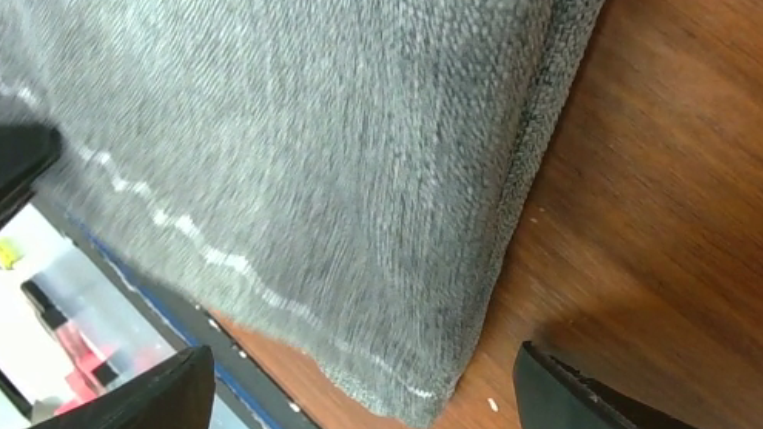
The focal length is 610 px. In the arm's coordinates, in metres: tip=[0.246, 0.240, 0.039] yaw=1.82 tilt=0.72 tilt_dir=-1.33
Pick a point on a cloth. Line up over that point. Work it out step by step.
Cloth: pixel (302, 99)
Spot straight below the gripper: (399, 320)
Gap right in the picture ~ -0.029 m
Gap up in the picture ~ 0.053 m
Picture right, in the arm's axes = (cos(yaw), sin(yaw)) = (cos(1.82), sin(1.82)) = (-0.247, 0.969)
Picture up, in the arm's axes = (-sin(yaw), cos(yaw)) = (-0.969, -0.247)
Move = gap right * picture right + gap up * picture up = -0.029 * (-0.247, 0.969) + 0.053 * (-0.969, -0.247) = (-0.044, -0.041) m
Target = tip + move = (0.246, 0.240) + (-0.044, -0.041) = (0.202, 0.199) m
Length of the move = sqrt((-0.044)**2 + (-0.041)**2) = 0.060 m
Lined up before moving (within 0.02 m)? 0.060 >= 0.02, so no
